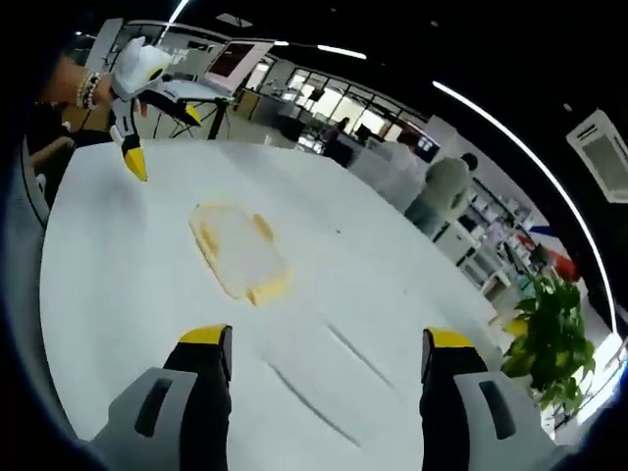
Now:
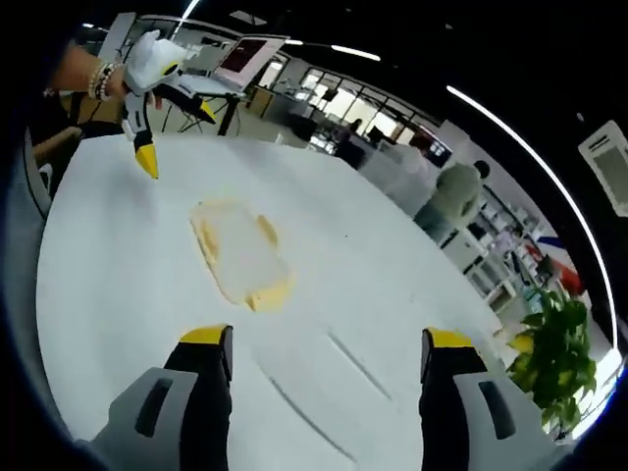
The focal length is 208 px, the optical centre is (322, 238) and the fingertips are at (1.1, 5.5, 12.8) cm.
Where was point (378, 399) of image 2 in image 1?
[379, 387]
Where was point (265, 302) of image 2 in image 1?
[265, 296]
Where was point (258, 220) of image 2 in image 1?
[254, 219]
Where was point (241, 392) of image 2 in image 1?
[240, 389]
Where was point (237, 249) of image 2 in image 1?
[236, 248]
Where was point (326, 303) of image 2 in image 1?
[324, 297]
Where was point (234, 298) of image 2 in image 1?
[235, 294]
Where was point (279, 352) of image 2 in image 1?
[280, 344]
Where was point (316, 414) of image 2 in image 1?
[320, 402]
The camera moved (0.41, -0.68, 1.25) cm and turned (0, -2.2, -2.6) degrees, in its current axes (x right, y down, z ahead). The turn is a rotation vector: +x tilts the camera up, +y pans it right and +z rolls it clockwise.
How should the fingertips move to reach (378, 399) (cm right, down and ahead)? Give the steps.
Match in image 1: (379, 387)
Lens distortion: too large to triangulate
Depth by eye ≈ 20.5 cm
Right of the camera ≈ 7.4 cm
Down from the camera ≈ 21.1 cm
From the fingertips = (right, down, depth) - fingertips = (7.4, 21.1, 20.5) - (1.1, 5.5, 12.8) = (6.3, 15.6, 7.7) cm
If I closed now, would that point be between the fingertips? no
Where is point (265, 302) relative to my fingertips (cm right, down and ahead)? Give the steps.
Match in image 1: (265, 296)
Lens distortion: small
Corrected for the turn = (265, 296) rotated by (0, 2.2, 2.6) degrees = (271, 293)
Shift in y = 293 - 302 = -9 px, too small to triangulate
Depth by eye ≈ 24.3 cm
Right of the camera ≈ -7.0 cm
Down from the camera ≈ 7.9 cm
From the fingertips = (right, down, depth) - fingertips = (-7.0, 7.9, 24.3) - (1.1, 5.5, 12.8) = (-8.1, 2.4, 11.5) cm
If I closed now, would that point be between the fingertips? no
